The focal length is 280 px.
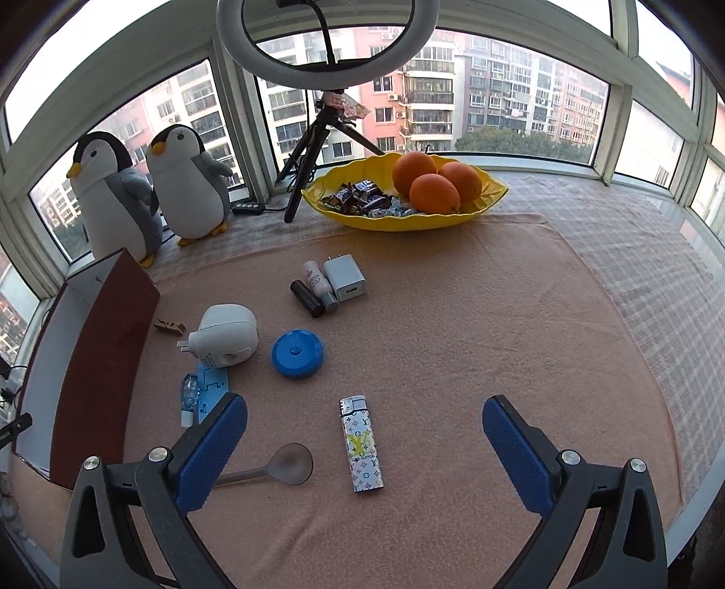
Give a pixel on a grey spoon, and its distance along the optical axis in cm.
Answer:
(290,465), 19.8 cm

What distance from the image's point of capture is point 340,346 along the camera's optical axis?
0.272m

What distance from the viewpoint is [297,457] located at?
200 mm

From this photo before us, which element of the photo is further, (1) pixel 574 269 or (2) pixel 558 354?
(1) pixel 574 269

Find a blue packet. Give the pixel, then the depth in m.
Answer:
(208,390), 0.245 m

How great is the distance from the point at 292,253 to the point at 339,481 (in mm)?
289

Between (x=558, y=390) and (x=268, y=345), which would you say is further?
(x=268, y=345)

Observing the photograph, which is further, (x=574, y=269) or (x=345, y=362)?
(x=574, y=269)

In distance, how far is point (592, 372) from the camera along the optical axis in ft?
0.724

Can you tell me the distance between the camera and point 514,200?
0.427 m

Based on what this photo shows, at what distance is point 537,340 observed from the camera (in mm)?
254

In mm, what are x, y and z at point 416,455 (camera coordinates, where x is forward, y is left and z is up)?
(203, -42, -113)

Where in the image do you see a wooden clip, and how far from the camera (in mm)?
(167, 325), 295 mm

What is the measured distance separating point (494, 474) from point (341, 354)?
0.584 ft

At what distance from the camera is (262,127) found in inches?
15.22

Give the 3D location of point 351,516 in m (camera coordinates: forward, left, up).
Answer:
(0.176, 0.010, -0.156)

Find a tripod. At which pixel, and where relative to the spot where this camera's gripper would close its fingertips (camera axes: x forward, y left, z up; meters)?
[307,154], offset (0.235, 0.086, 0.277)

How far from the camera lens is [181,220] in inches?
14.98

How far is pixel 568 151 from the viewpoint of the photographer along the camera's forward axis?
1.636 ft

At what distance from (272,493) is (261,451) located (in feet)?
0.129

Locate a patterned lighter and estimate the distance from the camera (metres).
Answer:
(362, 446), 0.203 metres

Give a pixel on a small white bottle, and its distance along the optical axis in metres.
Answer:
(316, 279), 0.303 metres

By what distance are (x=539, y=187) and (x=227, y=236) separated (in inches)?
24.46
